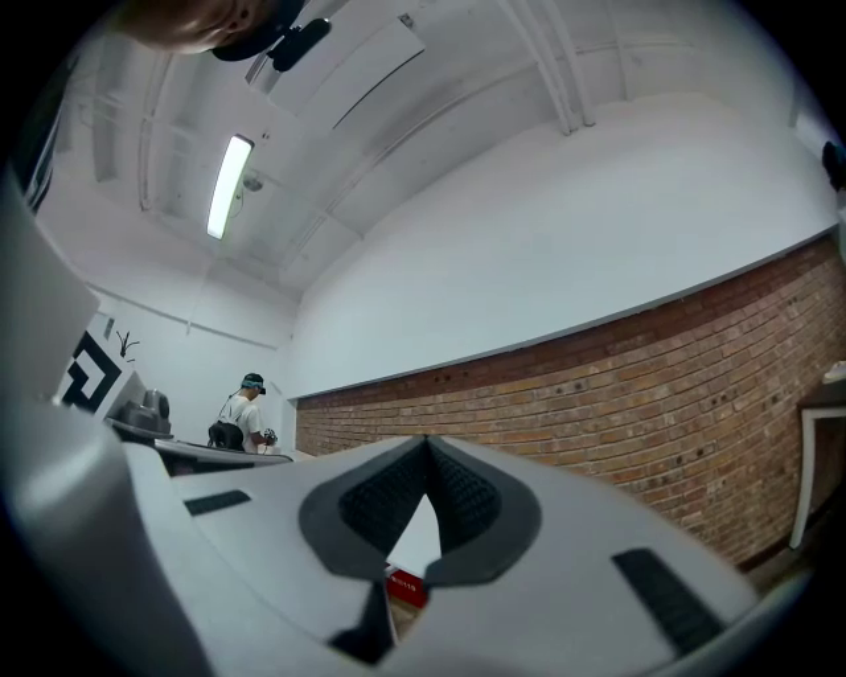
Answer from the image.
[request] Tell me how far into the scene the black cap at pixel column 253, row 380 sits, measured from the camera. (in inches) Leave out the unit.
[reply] 57.4
